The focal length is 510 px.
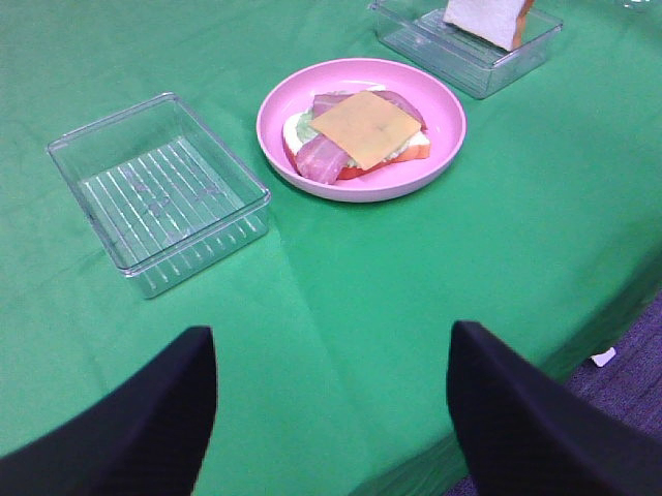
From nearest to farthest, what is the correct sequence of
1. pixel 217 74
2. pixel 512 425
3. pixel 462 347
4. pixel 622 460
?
pixel 622 460 < pixel 512 425 < pixel 462 347 < pixel 217 74

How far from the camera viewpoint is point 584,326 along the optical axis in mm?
402

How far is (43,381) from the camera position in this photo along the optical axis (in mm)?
377

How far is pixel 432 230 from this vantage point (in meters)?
0.459

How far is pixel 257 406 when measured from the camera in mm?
360

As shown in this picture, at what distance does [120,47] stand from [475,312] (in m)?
0.570

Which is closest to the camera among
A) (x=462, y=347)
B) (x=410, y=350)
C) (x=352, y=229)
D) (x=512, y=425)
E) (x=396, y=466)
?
(x=512, y=425)

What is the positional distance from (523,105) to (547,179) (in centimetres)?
11.7

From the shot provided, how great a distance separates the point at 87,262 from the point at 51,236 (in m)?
0.053

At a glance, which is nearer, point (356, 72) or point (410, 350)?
point (410, 350)

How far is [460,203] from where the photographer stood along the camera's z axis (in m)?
0.479

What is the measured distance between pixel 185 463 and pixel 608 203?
476 millimetres

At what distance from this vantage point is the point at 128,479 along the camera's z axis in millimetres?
71

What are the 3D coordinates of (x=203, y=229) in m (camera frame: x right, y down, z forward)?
(-0.100, 0.004, 0.405)

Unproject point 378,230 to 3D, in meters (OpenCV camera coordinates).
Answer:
(0.044, 0.005, 0.461)

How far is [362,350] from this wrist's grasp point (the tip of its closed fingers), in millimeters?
273

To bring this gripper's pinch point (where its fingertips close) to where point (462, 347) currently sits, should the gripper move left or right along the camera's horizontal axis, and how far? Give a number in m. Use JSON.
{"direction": "right", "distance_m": 0.028}

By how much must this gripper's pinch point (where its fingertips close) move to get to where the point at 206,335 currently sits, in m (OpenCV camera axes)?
(-0.026, -0.008, -0.010)

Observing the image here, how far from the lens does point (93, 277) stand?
0.437 meters

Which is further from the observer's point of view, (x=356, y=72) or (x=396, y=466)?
(x=356, y=72)

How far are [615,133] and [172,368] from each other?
1.848ft

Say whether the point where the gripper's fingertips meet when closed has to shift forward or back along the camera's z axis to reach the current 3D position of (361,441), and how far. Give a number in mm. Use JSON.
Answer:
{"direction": "forward", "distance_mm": 222}

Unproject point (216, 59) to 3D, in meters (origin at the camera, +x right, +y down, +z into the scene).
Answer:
(-0.143, -0.212, 0.655)

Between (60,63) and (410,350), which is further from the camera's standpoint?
(60,63)

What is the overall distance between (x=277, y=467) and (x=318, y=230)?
7.91 inches

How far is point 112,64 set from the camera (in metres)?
0.655

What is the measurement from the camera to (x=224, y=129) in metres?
0.562
